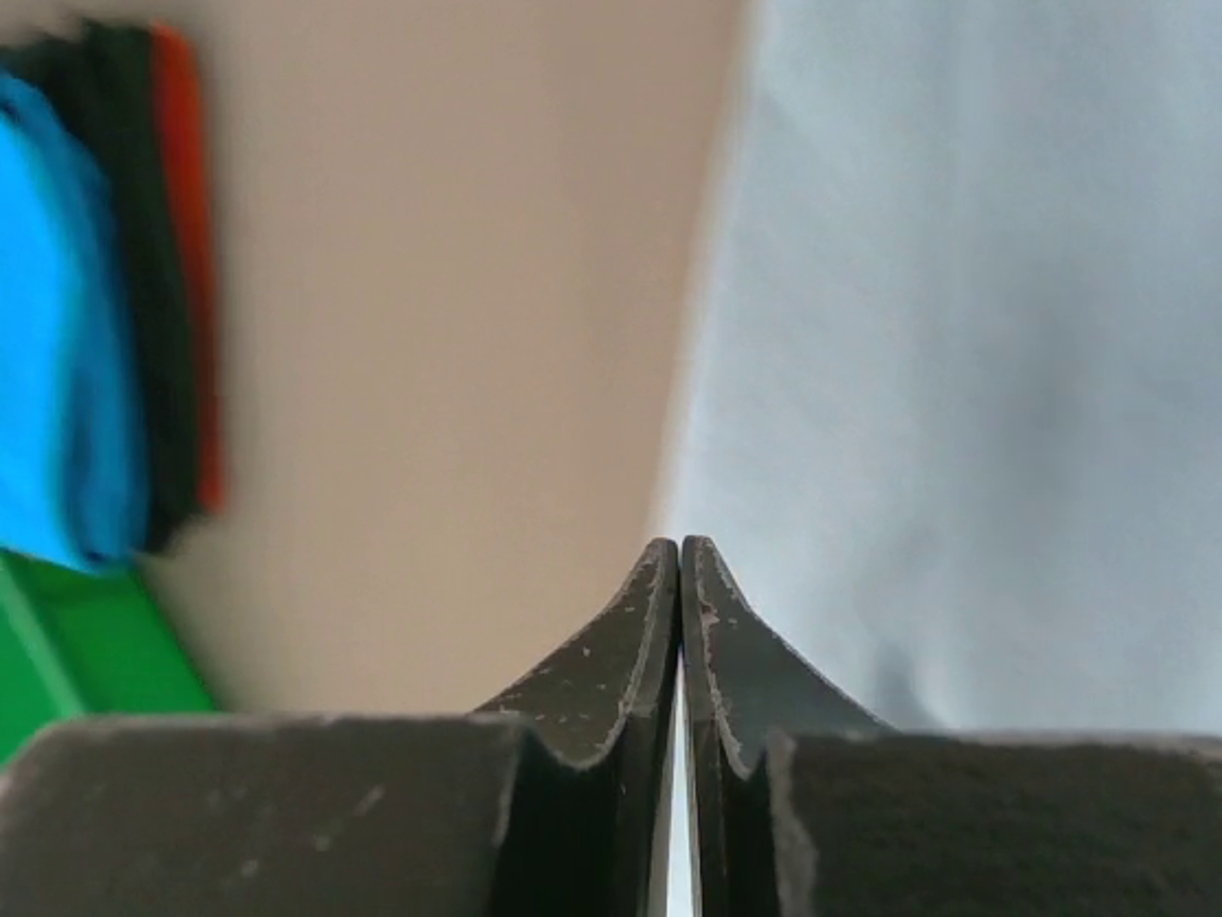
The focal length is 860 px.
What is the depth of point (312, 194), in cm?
34.6
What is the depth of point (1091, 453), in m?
0.194
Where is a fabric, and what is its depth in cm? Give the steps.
Location: (71, 406)
Opposite edges: (73, 141), (73, 567)
Size in pixels = 567 - 141 = 426 px
Actual size ~ 18.1 cm
Distance from the camera = focal length * actual size / size in pixels = 860 * 18.1 / 426 = 36.5 cm
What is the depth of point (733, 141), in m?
0.239
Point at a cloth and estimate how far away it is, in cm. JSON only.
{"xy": [1041, 446], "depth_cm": 19.9}
